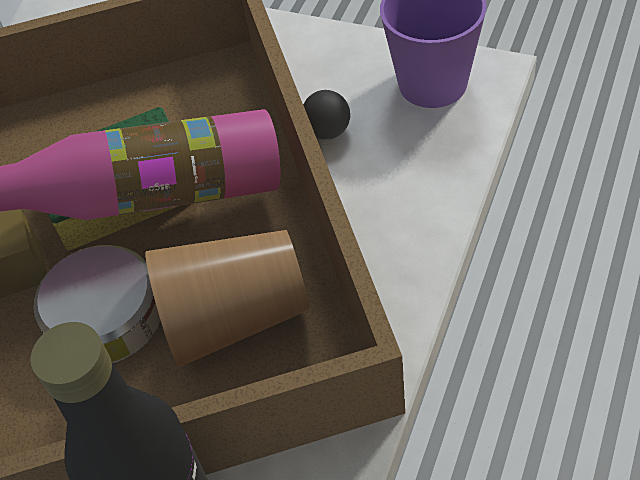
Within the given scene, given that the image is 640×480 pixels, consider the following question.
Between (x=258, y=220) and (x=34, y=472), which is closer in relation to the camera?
(x=34, y=472)

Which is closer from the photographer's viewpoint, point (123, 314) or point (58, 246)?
point (123, 314)

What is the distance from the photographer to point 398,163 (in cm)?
74.9

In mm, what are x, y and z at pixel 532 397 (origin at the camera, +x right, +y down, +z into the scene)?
(366, 271, 1634)

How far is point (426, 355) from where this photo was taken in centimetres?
64.4

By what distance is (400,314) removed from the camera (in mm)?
666

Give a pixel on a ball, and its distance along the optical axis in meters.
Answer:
[327, 114], 0.741 meters

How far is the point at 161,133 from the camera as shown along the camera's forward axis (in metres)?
0.655

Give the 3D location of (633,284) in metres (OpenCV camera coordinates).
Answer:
(0.579, 0.082, 1.750)

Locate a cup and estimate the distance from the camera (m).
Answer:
(432,61), 0.729 m

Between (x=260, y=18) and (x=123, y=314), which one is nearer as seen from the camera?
(x=123, y=314)

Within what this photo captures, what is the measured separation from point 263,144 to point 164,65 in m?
0.220

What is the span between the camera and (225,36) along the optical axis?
0.836 meters

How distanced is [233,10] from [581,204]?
1.215 meters

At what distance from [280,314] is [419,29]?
0.300m

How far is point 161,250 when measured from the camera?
2.054 feet

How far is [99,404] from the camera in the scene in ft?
1.351

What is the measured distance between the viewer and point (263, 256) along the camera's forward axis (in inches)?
24.22

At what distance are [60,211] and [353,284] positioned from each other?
0.691 feet
